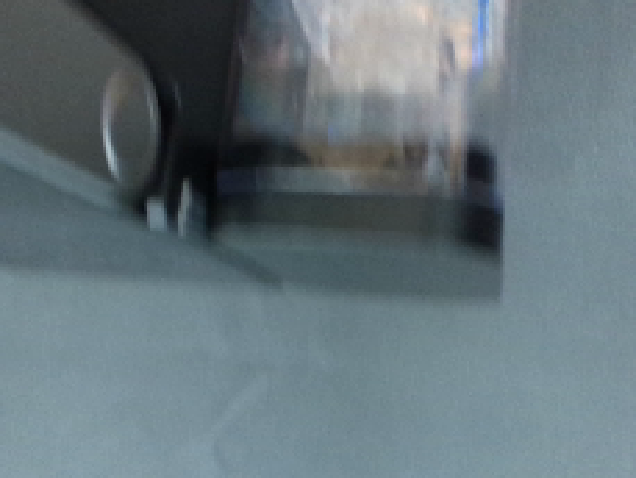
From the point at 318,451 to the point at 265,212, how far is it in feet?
0.72

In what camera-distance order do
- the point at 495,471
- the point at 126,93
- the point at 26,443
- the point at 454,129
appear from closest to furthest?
the point at 126,93 → the point at 454,129 → the point at 495,471 → the point at 26,443

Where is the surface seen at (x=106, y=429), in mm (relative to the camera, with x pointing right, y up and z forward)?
(-108, -97, 435)

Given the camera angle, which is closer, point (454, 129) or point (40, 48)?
point (40, 48)

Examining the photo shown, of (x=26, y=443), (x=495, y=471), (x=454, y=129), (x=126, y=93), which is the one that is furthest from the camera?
(x=26, y=443)

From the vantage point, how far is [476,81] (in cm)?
22.7

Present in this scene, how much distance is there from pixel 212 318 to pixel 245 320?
1.8cm

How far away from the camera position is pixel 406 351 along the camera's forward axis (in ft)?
1.35

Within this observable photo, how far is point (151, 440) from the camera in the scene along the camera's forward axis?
0.43 m

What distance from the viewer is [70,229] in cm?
22.2

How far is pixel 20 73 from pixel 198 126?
3.05 inches

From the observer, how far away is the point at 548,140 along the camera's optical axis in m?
0.42

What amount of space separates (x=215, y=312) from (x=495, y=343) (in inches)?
5.47

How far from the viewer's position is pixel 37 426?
0.45 meters

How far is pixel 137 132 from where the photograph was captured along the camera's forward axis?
0.19m

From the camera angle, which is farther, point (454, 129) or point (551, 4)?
point (551, 4)

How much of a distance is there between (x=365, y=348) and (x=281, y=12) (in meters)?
0.21

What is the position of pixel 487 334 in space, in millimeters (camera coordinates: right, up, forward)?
(80, -45, 405)

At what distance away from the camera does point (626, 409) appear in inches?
15.18

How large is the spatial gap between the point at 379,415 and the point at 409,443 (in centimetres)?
1.9

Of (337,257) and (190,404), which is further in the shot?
(190,404)

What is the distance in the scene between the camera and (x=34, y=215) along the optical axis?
20.3 cm

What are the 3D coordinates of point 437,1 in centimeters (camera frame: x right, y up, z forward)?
(3.3, 6.7, 23.9)
